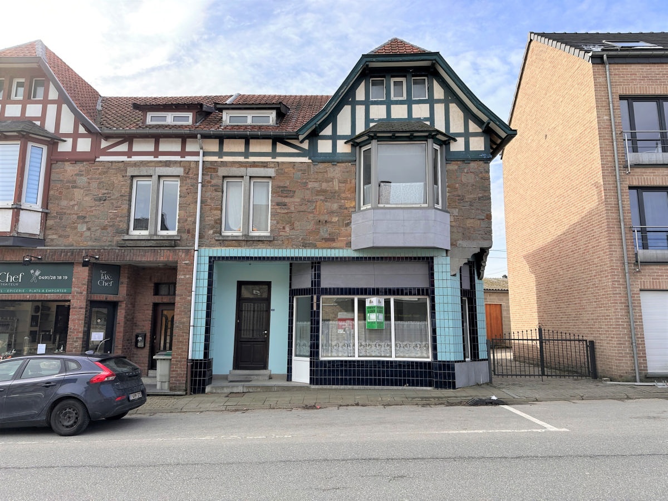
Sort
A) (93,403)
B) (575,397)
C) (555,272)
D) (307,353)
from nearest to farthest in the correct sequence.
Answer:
(93,403)
(575,397)
(307,353)
(555,272)

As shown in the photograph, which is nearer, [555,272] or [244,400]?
[244,400]

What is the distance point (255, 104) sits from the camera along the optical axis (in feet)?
45.9

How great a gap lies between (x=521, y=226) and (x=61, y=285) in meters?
18.3

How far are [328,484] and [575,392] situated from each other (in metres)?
9.01

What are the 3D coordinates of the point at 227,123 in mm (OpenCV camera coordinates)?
(-3285, -3923, 14008)

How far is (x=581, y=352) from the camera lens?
1451 cm

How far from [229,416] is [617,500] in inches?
291

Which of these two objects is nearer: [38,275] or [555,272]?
[38,275]

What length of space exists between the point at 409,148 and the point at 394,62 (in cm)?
263

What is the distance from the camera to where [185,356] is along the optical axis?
40.5ft

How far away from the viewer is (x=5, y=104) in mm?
13367

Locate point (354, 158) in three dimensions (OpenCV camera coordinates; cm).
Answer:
(59, -268, 1313)

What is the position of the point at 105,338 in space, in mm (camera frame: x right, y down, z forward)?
(-6763, 2595, 13383)

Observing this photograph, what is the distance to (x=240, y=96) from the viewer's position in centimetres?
1664

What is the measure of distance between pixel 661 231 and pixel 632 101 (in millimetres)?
4208

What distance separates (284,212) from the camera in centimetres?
1302

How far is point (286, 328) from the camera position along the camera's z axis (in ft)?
45.0

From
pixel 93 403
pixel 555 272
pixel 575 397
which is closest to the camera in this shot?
pixel 93 403

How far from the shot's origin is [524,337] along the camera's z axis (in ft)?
63.5

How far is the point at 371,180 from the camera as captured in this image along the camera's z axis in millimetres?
12719

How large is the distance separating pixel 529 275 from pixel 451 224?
910cm

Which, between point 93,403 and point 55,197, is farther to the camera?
point 55,197
